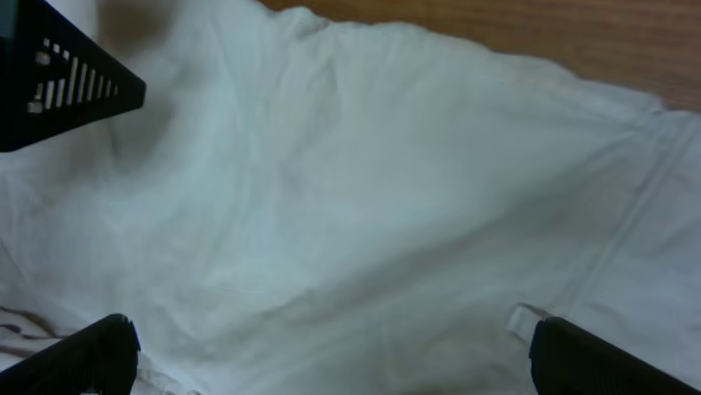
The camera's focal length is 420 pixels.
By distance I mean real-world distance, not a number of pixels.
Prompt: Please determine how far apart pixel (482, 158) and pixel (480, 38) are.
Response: 2.7 in.

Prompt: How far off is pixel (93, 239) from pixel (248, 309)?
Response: 5.6 in.

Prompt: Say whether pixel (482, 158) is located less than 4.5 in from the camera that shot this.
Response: No.

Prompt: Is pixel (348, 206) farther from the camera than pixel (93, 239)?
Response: No.

